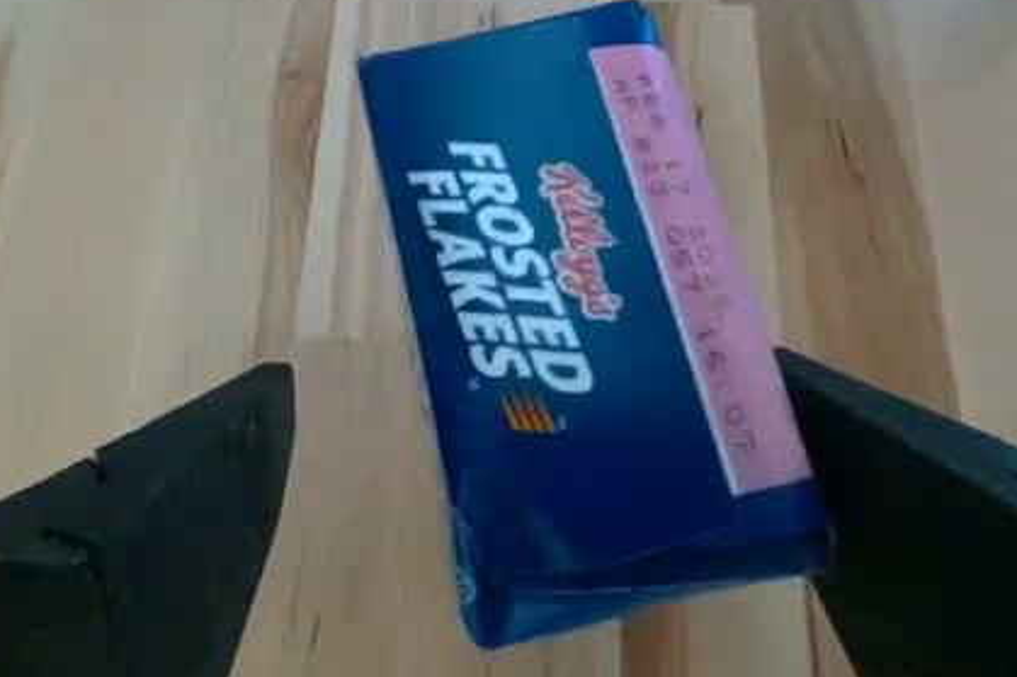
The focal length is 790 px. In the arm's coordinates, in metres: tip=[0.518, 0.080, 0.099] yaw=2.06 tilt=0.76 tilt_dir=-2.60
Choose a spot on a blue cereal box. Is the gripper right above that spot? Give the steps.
Blue cereal box: pixel (634, 496)
Going straight down, the gripper lands at: (525, 378)
Gap right in the picture: about 0.011 m
Gap up in the picture: about -0.018 m
Picture right, in the arm's axes = (cos(yaw), sin(yaw)) = (cos(2.06), sin(2.06)) = (-0.470, 0.883)
Picture up, in the arm's axes = (-sin(yaw), cos(yaw)) = (-0.883, -0.470)
Move = gap right * picture right + gap up * picture up = 0.011 * (-0.470, 0.883) + (-0.018) * (-0.883, -0.470) = (0.011, 0.018) m
New position = tip + move = (0.518, 0.080) + (0.011, 0.018) = (0.529, 0.098) m
Distance to move = sqrt(0.011^2 + 0.018^2) = 0.021 m
Lined up (within 0.02 m)? 0.021 >= 0.02, so no
